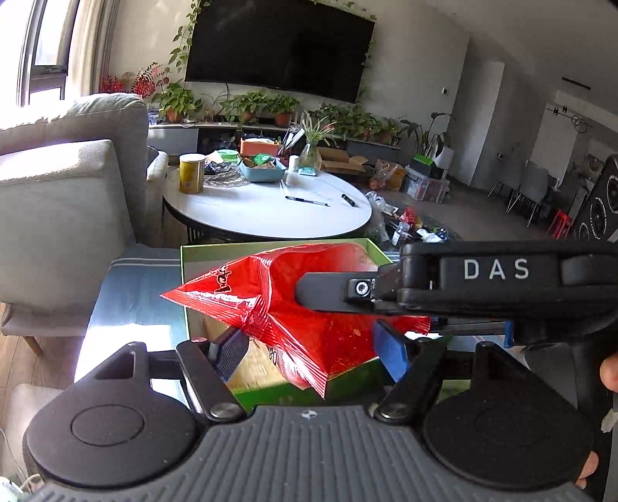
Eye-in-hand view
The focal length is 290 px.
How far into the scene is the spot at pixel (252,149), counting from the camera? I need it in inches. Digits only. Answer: 45.1
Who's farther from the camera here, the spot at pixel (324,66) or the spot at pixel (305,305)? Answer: spot at pixel (324,66)
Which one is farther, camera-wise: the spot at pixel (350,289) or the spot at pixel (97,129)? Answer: spot at pixel (97,129)
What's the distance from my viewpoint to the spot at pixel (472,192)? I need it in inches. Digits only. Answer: 145.5
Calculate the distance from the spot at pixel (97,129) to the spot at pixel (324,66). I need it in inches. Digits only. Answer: 92.5
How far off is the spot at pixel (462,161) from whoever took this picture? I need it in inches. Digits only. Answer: 148.0
